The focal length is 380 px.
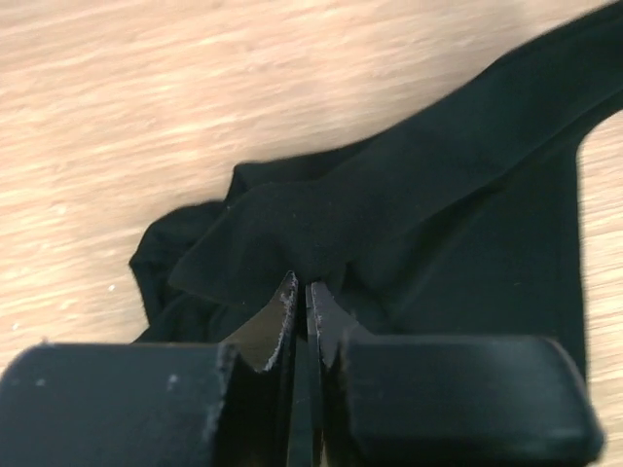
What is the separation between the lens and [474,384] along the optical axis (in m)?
0.032

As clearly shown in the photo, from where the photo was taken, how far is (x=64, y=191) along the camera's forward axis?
0.294 meters

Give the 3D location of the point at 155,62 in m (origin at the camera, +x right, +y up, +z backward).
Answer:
(-0.122, 0.135, -0.295)

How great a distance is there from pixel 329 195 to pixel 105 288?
0.623 feet

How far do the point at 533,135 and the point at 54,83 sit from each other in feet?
1.156

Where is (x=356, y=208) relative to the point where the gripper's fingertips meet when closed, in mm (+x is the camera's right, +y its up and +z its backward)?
(31, 35, -90)

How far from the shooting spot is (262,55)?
293mm

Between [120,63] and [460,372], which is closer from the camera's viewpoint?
[460,372]

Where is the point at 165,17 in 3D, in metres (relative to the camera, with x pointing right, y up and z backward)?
(-0.114, 0.170, -0.295)

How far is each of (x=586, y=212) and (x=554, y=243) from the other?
0.117ft

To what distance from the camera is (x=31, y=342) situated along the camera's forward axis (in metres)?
0.293

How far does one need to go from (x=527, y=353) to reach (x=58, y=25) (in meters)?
0.383

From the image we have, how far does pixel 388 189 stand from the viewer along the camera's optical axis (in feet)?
0.794

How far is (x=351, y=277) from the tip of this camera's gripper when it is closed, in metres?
0.140

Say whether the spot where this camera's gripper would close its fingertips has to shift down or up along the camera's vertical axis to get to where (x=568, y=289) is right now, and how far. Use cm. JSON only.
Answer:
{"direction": "down", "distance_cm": 2.2}

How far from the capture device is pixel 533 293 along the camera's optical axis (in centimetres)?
28.4

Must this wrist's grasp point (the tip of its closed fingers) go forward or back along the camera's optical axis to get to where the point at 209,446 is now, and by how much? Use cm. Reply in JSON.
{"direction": "back", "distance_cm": 11.7}

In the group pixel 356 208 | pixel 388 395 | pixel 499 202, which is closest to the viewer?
pixel 388 395

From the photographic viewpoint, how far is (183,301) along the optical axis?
0.925 feet

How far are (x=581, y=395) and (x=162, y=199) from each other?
0.298m

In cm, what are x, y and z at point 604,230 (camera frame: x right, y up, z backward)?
(22.1, 0.4, -28.6)

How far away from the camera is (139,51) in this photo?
0.295 meters

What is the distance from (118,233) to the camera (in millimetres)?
293

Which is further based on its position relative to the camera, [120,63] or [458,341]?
[120,63]

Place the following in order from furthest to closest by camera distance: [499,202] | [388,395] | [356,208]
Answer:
[499,202] → [356,208] → [388,395]

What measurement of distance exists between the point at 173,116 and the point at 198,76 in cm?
3.6
